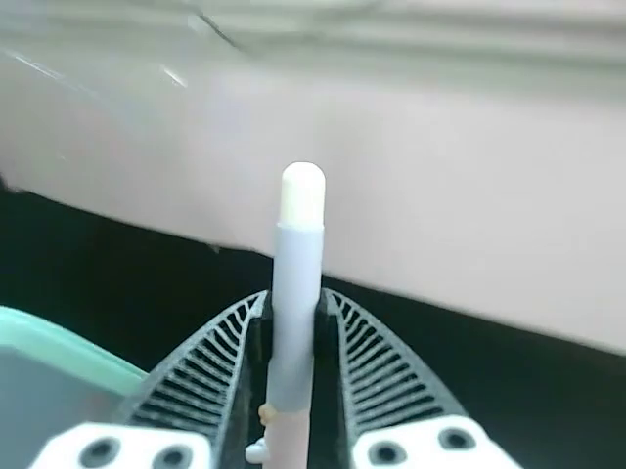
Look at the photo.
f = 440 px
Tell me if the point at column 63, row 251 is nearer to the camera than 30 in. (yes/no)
yes
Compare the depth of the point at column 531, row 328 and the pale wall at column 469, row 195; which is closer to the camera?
The pale wall at column 469, row 195 sits closer.
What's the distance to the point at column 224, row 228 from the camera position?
Roughly 476 mm.
